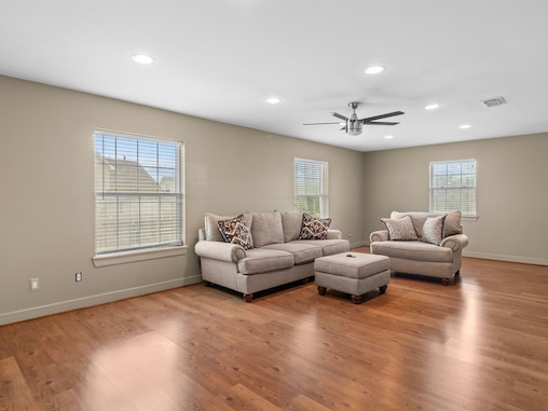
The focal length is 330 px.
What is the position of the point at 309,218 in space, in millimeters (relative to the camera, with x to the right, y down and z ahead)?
(617, 236, 5897)

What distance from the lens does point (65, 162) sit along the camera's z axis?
3604 millimetres

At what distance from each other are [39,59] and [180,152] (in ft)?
6.77

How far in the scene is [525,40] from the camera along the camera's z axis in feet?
8.93

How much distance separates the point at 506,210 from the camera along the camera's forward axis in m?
6.67

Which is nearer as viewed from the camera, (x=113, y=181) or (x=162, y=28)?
(x=162, y=28)

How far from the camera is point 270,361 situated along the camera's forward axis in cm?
248

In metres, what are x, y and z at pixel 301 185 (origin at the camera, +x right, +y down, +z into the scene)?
(0.56, -0.42, 6.90)

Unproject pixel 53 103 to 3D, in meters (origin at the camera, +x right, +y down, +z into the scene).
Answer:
(-2.40, -1.11, 3.52)

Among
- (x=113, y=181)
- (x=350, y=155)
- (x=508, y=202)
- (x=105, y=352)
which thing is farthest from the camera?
(x=350, y=155)

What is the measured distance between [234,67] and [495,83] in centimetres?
282

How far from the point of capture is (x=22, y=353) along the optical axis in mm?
2567

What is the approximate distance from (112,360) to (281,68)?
9.65 feet

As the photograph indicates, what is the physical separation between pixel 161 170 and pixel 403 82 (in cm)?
321

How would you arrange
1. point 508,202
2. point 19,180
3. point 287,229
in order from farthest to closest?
point 508,202
point 287,229
point 19,180

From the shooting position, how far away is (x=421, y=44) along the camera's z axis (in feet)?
9.08

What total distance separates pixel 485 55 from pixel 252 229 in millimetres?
3463

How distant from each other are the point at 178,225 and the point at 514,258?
20.9 ft

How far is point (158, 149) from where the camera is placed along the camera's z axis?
14.9 ft

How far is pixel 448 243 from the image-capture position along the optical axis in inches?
195

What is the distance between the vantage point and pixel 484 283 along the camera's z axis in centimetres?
492

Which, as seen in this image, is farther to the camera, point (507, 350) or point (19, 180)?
point (19, 180)
